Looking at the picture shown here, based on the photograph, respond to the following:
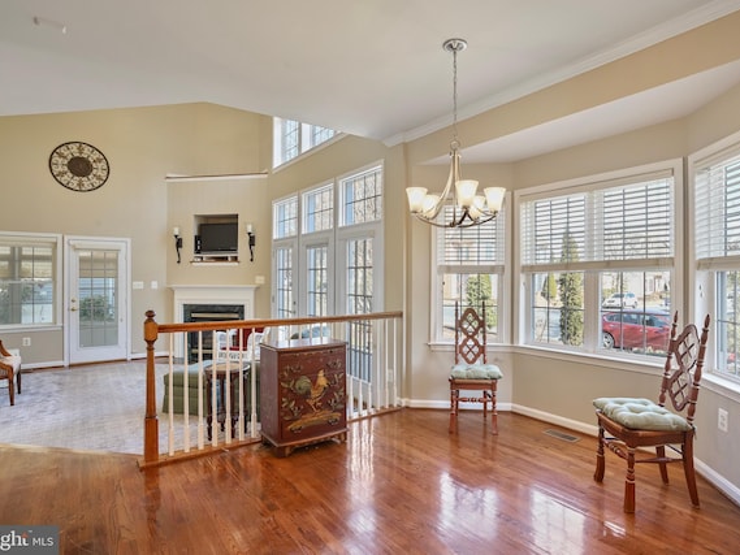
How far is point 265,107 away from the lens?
3.60 metres

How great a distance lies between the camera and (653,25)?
2.36 m

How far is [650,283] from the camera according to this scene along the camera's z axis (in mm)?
3189

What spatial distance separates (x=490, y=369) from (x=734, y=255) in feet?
6.05

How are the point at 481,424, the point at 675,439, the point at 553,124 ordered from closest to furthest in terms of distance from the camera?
the point at 675,439
the point at 553,124
the point at 481,424

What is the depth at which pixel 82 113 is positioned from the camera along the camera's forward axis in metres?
6.95

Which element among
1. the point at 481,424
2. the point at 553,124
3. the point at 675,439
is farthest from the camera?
the point at 481,424

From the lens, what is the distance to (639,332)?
326 centimetres

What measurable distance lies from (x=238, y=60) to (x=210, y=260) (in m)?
5.27

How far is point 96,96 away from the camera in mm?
3445

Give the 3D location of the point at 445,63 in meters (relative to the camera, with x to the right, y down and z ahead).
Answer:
(0.52, -1.47, 2.88)

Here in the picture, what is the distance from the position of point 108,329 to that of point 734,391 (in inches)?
316

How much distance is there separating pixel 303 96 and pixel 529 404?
11.1ft

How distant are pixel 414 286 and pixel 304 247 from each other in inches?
102

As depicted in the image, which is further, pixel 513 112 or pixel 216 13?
pixel 513 112

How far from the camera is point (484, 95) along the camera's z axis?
3.37 metres

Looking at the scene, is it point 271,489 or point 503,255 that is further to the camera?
point 503,255

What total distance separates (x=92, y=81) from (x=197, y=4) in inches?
56.7

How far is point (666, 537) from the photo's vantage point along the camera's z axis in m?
2.07

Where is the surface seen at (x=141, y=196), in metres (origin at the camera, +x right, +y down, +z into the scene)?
(-3.88, -1.37, 7.35)

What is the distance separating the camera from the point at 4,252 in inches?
252

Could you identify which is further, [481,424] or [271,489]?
[481,424]

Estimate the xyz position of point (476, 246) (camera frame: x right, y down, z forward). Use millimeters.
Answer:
(1063, -309, 4171)
